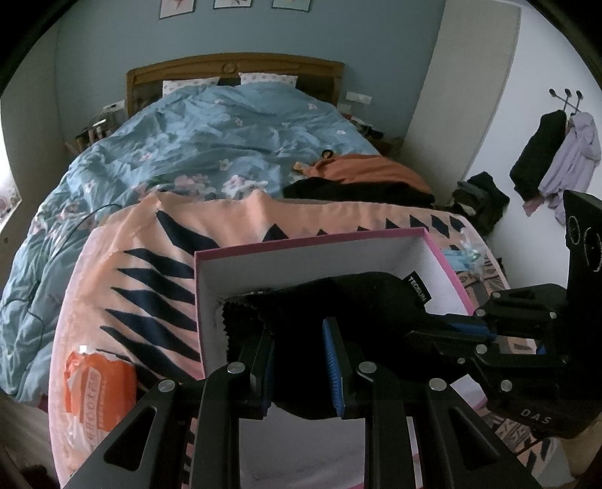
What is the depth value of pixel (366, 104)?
Around 62 in.
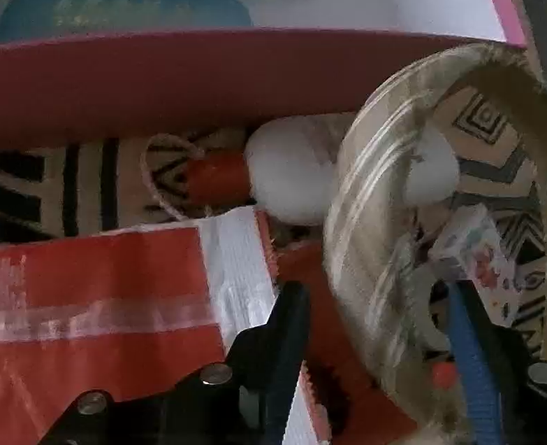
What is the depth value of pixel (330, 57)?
Around 6 in.
